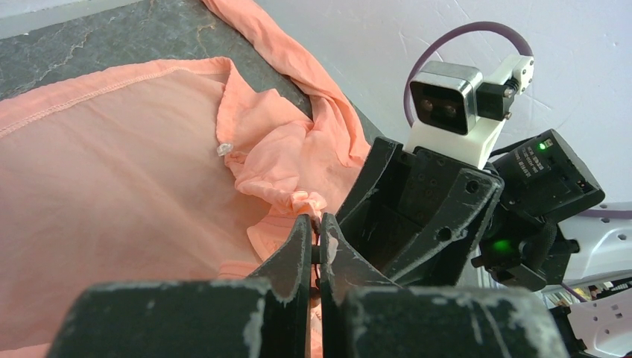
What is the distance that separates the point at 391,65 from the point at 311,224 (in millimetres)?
552

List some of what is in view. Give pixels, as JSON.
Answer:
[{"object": "bunched hem fabric", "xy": [302, 200]}]

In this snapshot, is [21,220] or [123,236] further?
[123,236]

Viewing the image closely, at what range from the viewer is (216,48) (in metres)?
0.437

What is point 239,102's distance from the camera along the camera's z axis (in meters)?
0.393

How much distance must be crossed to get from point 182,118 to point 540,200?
0.341 meters

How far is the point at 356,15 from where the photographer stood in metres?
0.575

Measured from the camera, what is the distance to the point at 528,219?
0.877 ft

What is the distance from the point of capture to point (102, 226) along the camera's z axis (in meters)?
0.246

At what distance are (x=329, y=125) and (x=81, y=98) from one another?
295 mm

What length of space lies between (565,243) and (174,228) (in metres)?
0.346

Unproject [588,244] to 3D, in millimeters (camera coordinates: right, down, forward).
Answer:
(235, 57, 281)

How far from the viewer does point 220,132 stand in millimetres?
362

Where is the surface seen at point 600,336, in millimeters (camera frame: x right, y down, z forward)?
(364, 205, 417)

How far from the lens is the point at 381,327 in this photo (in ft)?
0.101

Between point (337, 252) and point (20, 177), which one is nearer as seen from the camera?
point (337, 252)

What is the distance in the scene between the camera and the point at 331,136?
18.38 inches

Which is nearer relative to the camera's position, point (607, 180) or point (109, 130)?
point (109, 130)
